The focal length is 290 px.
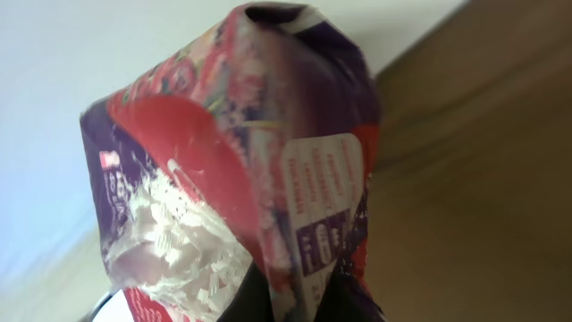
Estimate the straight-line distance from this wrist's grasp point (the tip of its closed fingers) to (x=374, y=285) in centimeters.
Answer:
21.2

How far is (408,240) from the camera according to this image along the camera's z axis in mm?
267

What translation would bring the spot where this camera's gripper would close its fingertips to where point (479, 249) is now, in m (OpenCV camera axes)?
(0.162, 0.039, 0.142)

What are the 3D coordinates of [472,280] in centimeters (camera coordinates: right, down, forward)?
(15.3, 9.8, 23.2)

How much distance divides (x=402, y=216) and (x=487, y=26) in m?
0.215

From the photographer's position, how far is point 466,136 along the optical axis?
0.887 feet

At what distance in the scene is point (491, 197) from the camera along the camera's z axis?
0.244 m

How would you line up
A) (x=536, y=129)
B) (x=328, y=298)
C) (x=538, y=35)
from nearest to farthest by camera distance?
(x=328, y=298) → (x=536, y=129) → (x=538, y=35)

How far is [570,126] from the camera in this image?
23.2 centimetres

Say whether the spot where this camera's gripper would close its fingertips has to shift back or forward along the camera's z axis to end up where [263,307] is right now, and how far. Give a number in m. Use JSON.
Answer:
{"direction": "back", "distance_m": 0.035}

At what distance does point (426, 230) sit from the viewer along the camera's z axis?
262mm

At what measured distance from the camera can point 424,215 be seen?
267 millimetres

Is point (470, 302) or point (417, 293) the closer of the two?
point (470, 302)

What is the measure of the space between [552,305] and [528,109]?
0.513 ft

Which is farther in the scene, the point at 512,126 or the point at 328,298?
the point at 512,126

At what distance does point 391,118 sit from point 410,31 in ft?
0.307

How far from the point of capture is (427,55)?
31.9cm

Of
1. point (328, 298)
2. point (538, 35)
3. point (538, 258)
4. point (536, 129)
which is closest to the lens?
point (328, 298)

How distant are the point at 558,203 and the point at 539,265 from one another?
50 millimetres

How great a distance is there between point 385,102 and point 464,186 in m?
0.122

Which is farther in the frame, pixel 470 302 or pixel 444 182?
pixel 444 182

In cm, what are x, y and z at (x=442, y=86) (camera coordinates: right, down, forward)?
(16.5, -7.6, 29.9)

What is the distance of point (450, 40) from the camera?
12.21 inches

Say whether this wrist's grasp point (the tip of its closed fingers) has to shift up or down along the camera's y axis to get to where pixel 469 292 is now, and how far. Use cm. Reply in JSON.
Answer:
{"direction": "down", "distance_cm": 7.2}

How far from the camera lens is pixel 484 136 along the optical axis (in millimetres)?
263

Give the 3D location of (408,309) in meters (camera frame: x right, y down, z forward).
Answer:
(0.109, 0.129, 0.249)

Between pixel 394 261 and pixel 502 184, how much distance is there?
0.113 meters
